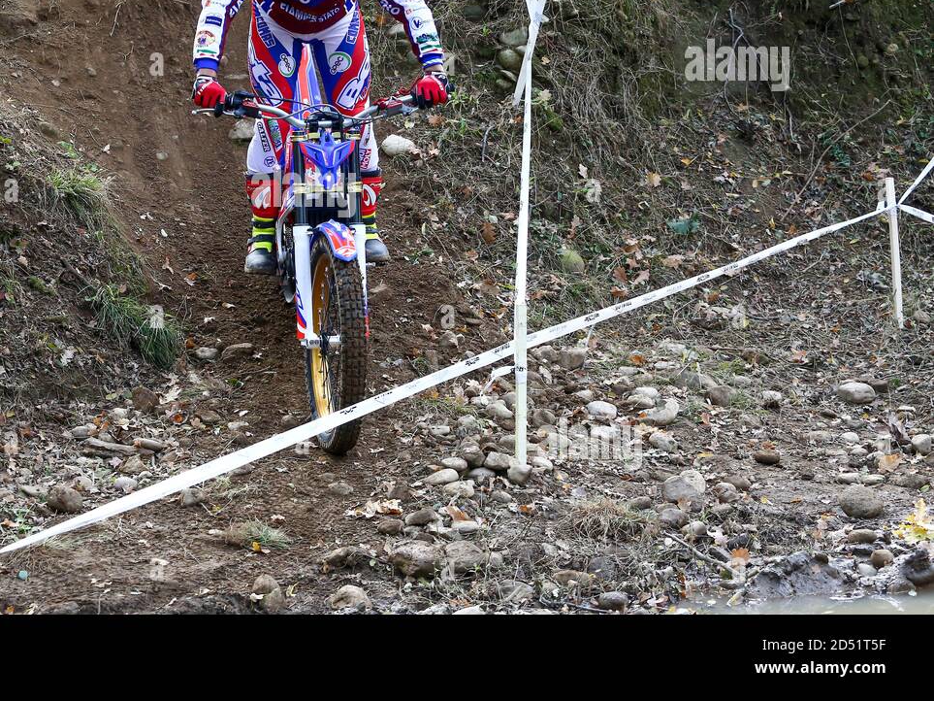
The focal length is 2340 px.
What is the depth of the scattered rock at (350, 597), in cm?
882.8
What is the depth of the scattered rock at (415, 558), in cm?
928.1
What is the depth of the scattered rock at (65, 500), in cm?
1036.7
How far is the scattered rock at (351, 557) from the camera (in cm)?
939.1
